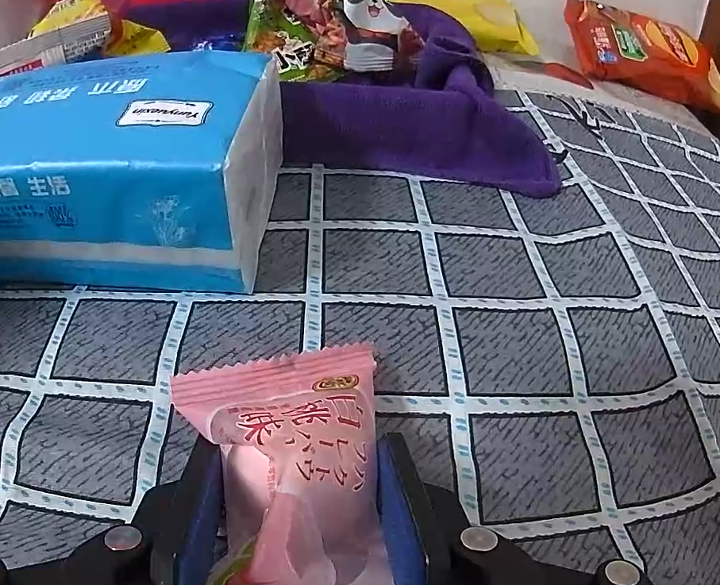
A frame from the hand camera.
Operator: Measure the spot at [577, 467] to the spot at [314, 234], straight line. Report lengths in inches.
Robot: 4.8 inches
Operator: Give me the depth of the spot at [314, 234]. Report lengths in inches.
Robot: 7.2 inches
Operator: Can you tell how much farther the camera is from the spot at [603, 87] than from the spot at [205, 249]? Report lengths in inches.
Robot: 9.1 inches
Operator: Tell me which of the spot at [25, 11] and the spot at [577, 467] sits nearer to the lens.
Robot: the spot at [577, 467]
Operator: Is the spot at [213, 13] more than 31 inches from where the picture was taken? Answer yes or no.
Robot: no
